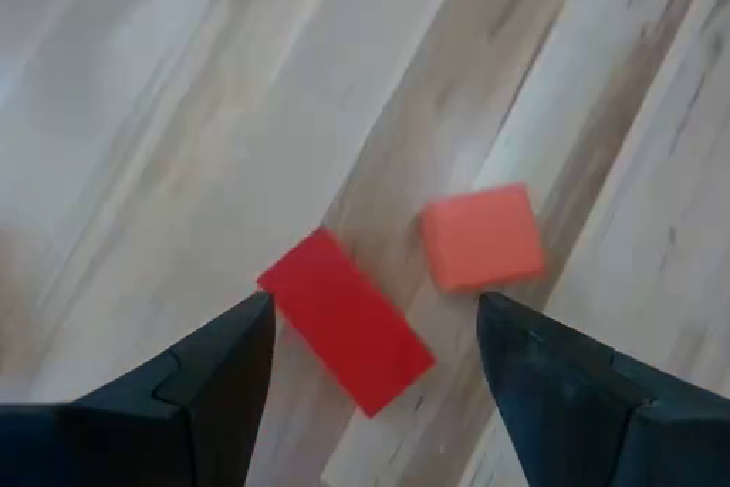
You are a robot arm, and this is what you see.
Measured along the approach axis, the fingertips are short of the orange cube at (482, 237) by 3.8 cm.
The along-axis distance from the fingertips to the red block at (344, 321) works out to 3.7 cm.
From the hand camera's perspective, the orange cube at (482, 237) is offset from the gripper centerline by 0.6 cm up.
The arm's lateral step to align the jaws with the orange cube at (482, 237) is 3.4 cm to the right.
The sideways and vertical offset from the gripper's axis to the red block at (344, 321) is 0.9 cm to the left and 2.3 cm down.
